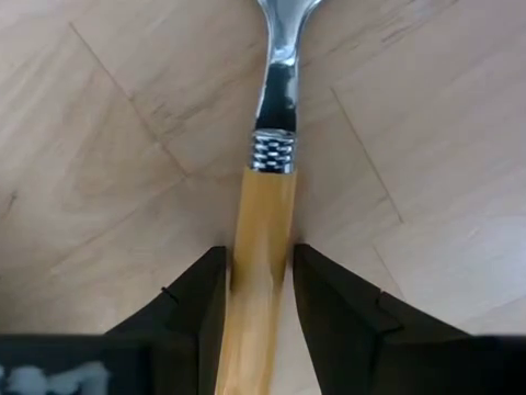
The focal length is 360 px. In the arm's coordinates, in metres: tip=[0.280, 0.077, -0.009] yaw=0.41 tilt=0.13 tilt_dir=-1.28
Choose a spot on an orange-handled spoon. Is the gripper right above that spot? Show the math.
Orange-handled spoon: at (269, 209)
Going straight down, the gripper lands at: (258, 259)
Gap right in the image ≈ 0.002 m
Gap up in the image ≈ 0.021 m
Image right, in the arm's axes = (cos(yaw), sin(yaw)) = (cos(0.41), sin(0.41)) = (0.917, 0.399)
Image up, in the arm's axes = (-sin(yaw), cos(yaw)) = (-0.399, 0.917)
Move = gap right × image right + gap up × image up = 0.002 × (0.917, 0.399) + 0.021 × (-0.399, 0.917) = (-0.007, 0.020) m
Target = tip + move = (0.280, 0.077) + (-0.007, 0.020) = (0.273, 0.097) m
Length of the move = √((-0.007)² + 0.020²) = 0.021 m
Lined up (within 0.02 m)? 0.021 ≥ 0.02, so no
